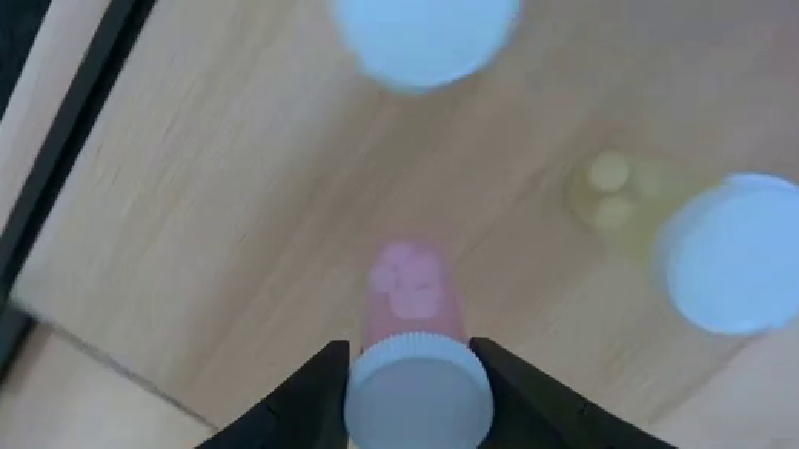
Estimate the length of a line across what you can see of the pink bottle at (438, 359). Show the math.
True size: about 2.1 cm
Edge pixels: (364, 346), (483, 368)
Size in pixels = sqrt((483 - 364)^2 + (368 - 346)^2) = 121 px
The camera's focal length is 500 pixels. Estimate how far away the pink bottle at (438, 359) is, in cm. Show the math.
Distance = focal length * true size / size in pixels = 500 * 2.1 / 121 = 8.7 cm
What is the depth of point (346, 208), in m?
0.140
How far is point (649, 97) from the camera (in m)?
0.126
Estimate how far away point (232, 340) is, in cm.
16.0
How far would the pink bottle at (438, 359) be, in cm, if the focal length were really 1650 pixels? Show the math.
Distance = focal length * true size / size in pixels = 1650 * 2.1 / 121 = 28.6 cm
